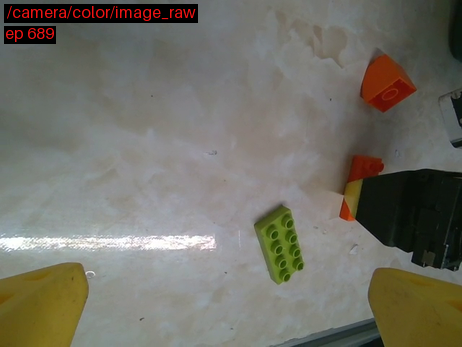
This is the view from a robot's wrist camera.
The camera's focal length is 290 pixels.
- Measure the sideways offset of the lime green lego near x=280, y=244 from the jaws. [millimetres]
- right by 42 mm
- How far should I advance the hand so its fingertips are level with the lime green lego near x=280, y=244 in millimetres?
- 111 mm
